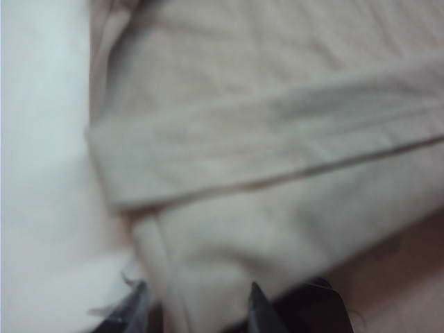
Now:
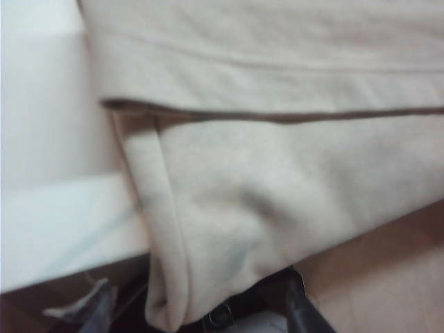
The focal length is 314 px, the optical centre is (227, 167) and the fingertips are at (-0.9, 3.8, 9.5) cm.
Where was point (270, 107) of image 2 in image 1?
[238, 181]
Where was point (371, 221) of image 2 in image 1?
[343, 252]
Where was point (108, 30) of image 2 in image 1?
[107, 158]
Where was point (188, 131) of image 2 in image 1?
[177, 211]
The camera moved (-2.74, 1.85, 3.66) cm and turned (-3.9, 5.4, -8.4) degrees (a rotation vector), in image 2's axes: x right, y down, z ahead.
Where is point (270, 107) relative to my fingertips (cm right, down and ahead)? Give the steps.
Same point in image 1: (238, 181)
Lens distortion: small
Corrected for the turn = (238, 181) rotated by (3.9, -5.4, 8.4) degrees = (208, 159)
Shift in x = 208 − 270 = -62 px
Pixels from centre = 208 − 227 = -19 px
Depth = (focal length × move right − pixels from centre × move ahead) / shift = (314 × (-2.74) − (-19) × 3.66) / (-62) = (-860.36 − (-69.54)) / (-62) = -790.82 / (-62) = 12.8 cm
Right of the camera = (x − centre x) × depth / focal length = (270 − 227) × 12.8 / 314 = 1.8 cm
Down from the camera = (y − centre y) × depth / focal length = (107 − 167) × 12.8 / 314 = -2.4 cm
From the fingertips = (right, down, depth) − fingertips = (1.8, -2.4, 12.8) − (-0.9, 3.8, 9.5) = (2.7, -6.2, 3.3) cm
Between the fingers? no
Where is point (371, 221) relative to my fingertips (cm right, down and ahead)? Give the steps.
Same point in image 1: (343, 252)
Lens distortion: small
Corrected for the turn = (343, 252) rotated by (3.9, -5.4, 8.4) degrees = (297, 241)
Shift in x = 297 − 371 = -74 px
Pixels from centre = 297 − 227 = 70 px
Depth = (focal length × move right − pixels from centre × move ahead) / shift = (314 × (-2.74) − 70 × 3.66) / (-74) = (-860.36 − 256.2) / (-74) = -1116.56 / (-74) = 15.1 cm
Right of the camera = (x − centre x) × depth / focal length = (371 − 227) × 15.1 / 314 = 6.9 cm
Down from the camera = (y − centre y) × depth / focal length = (221 − 167) × 15.1 / 314 = 2.6 cm
From the fingertips = (right, down, depth) − fingertips = (6.9, 2.6, 15.1) − (-0.9, 3.8, 9.5) = (7.8, -1.2, 5.6) cm
Between the fingers? no
